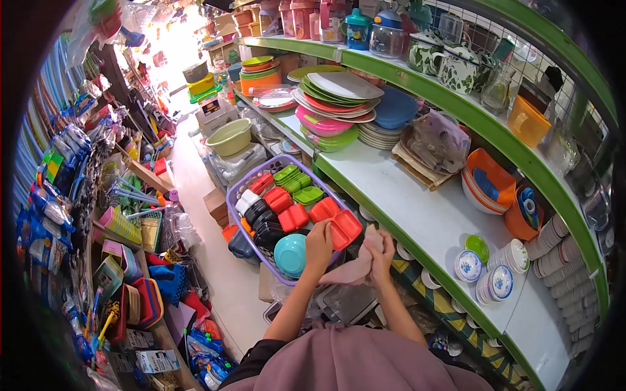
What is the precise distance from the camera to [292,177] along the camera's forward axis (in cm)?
73.7

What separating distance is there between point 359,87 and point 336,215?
1.386 ft

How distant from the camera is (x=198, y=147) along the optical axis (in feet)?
4.915

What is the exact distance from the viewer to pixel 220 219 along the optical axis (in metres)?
1.515

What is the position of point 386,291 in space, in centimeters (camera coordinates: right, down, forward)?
(15.2, 22.0, 41.3)

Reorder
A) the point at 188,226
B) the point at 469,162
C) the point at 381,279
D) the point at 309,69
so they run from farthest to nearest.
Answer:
the point at 188,226 → the point at 309,69 → the point at 469,162 → the point at 381,279

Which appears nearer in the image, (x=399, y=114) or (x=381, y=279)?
(x=381, y=279)

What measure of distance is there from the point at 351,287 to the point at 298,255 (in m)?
0.300

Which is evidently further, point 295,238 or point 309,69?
point 309,69

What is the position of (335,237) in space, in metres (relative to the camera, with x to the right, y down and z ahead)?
(0.036, 0.104, 0.504)

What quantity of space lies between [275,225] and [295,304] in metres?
0.305

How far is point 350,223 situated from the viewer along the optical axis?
0.517 m

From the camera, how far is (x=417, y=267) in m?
0.570

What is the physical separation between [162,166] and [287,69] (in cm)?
178.5

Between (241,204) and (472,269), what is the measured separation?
2.665 ft

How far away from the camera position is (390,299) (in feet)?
1.322

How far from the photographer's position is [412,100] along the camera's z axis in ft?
1.892

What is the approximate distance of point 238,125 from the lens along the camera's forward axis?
3.051 ft

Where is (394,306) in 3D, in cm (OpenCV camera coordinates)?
(17.0, 25.4, 39.2)

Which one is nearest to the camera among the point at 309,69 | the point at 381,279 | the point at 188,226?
the point at 381,279

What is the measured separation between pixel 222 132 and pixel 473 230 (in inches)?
46.70

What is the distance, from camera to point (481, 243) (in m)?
0.435

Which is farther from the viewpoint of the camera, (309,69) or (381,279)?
(309,69)
